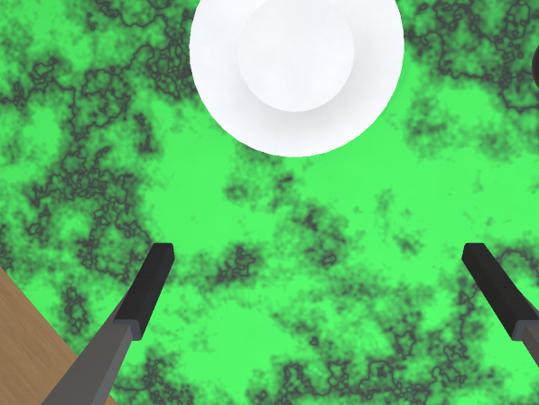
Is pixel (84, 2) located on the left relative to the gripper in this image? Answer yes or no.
yes
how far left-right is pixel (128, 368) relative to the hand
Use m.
It's 0.148 m to the left.
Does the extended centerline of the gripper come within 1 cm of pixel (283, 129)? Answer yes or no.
no
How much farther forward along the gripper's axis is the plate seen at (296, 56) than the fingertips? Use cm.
21.3 cm forward.
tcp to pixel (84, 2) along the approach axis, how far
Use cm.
Pixel (84, 2): 24.5 cm.
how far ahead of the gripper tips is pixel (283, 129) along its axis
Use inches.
About 7.4 in.
